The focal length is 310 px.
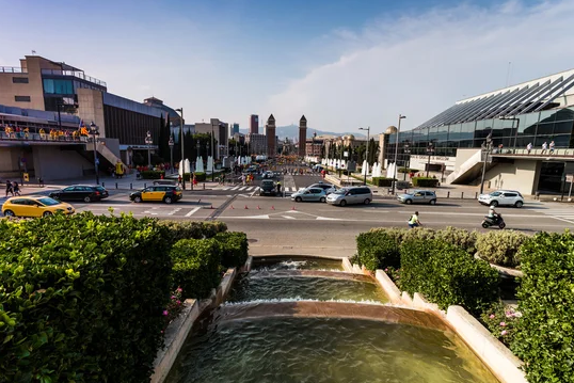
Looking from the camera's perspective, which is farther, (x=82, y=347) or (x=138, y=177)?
(x=138, y=177)

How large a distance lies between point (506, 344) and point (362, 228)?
40.0ft

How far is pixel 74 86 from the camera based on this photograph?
189 ft

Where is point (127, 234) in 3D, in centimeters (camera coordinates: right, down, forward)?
(-221, 60, 427)

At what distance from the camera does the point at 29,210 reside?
17.3 m

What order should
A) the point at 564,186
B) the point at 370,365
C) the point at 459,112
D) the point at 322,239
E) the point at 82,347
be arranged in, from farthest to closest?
the point at 459,112 → the point at 564,186 → the point at 322,239 → the point at 370,365 → the point at 82,347

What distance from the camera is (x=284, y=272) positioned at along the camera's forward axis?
10.1 metres

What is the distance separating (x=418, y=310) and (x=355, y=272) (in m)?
3.84

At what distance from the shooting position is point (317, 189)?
26660 millimetres

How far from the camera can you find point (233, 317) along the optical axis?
6.58 m

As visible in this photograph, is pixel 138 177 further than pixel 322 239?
Yes

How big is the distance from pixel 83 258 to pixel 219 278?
4.88 m

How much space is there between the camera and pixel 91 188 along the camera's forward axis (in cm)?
2393

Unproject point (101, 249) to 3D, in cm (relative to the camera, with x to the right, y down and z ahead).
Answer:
(-220, 69, 367)

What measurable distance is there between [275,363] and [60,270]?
366 centimetres

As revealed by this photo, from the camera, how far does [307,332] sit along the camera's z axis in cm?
607

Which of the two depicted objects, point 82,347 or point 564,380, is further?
point 564,380

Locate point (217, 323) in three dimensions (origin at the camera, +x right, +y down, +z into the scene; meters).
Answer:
(-1.45, 2.75, 6.35)

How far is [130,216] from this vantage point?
5189mm

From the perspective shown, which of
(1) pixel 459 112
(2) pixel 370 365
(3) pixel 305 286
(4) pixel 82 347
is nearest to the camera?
(4) pixel 82 347

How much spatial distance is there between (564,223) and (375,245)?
18.2 metres

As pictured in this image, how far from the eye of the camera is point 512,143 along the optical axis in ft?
124

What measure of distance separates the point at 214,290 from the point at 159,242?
3.27 m
